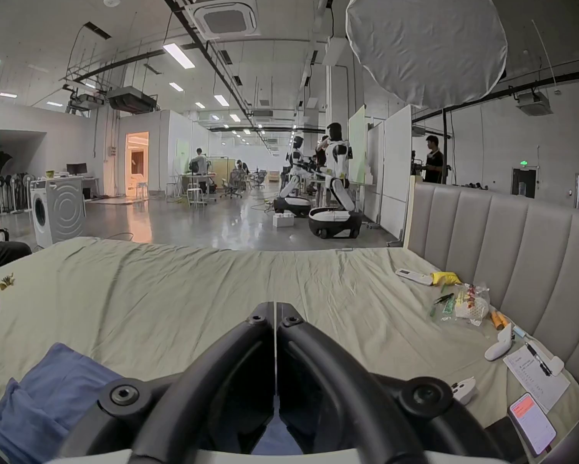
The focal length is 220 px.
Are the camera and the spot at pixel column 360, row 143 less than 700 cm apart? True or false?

True.

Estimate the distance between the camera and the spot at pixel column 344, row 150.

259 cm.

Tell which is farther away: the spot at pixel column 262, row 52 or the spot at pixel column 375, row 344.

The spot at pixel column 262, row 52.

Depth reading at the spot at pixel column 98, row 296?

48 cm.

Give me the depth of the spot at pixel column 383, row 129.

306 cm.

